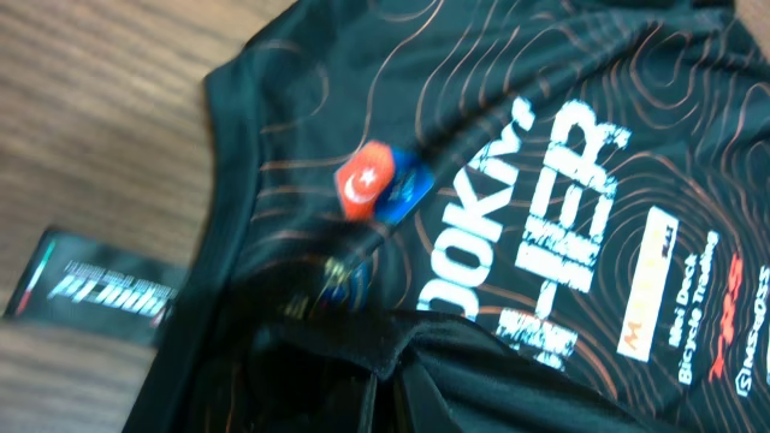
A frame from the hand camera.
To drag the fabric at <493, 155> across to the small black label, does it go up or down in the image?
down

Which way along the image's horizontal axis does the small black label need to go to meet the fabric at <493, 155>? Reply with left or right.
right

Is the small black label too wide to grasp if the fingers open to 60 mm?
no

